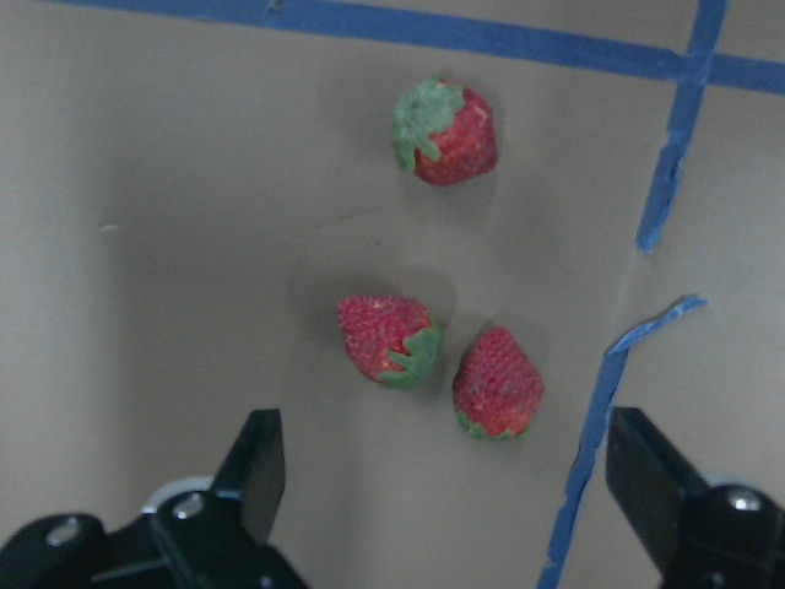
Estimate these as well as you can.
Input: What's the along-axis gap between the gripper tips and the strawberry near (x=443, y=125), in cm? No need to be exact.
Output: 2 centimeters
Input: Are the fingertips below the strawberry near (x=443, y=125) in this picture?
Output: yes
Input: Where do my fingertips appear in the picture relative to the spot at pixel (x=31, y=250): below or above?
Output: below
